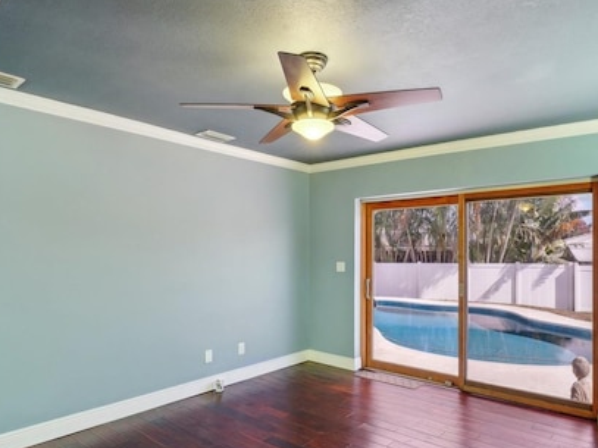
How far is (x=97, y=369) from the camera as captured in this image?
3616mm

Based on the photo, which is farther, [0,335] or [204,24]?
[0,335]

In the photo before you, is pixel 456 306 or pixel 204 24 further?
pixel 456 306

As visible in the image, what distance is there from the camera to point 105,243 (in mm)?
3734

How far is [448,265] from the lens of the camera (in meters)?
4.51

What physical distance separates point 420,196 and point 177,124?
2684 millimetres

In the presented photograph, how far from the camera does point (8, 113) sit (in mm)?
3302

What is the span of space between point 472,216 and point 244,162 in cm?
262

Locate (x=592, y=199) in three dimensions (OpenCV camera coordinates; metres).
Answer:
(2.67, -0.23, 3.51)

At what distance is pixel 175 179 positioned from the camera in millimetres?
4245

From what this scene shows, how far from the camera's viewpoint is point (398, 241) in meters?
5.00

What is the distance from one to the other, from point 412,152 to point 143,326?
3.28 m

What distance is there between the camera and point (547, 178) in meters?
3.63

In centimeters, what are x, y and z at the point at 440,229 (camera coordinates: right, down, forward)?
(164, 7, 461)

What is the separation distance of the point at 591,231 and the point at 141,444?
420 centimetres

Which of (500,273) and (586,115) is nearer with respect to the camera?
(586,115)

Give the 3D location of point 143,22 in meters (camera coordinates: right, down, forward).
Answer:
(-0.77, -1.01, 2.26)

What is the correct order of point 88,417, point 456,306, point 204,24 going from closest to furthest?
point 204,24 < point 88,417 < point 456,306

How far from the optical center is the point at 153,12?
7.09 feet

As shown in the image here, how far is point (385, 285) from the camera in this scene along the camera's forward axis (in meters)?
5.10

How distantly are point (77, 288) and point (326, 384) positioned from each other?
8.58ft

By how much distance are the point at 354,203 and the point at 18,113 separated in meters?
3.35

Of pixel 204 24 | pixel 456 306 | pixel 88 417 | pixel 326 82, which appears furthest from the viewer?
pixel 456 306
